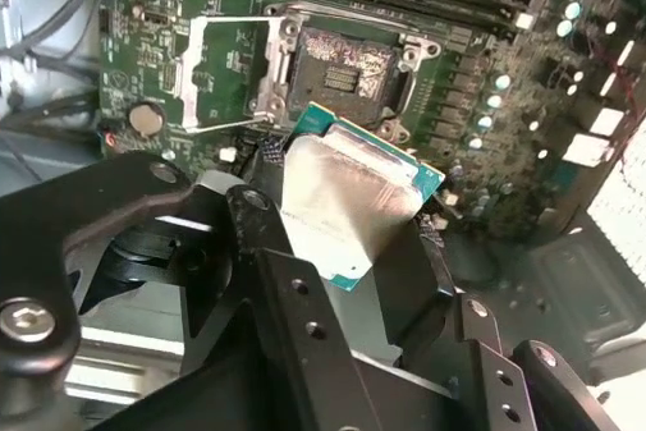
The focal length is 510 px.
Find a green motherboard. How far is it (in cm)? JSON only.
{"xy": [449, 40], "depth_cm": 28.9}
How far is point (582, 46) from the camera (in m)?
0.282
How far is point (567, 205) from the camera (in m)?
0.328
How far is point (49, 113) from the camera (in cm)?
32.8
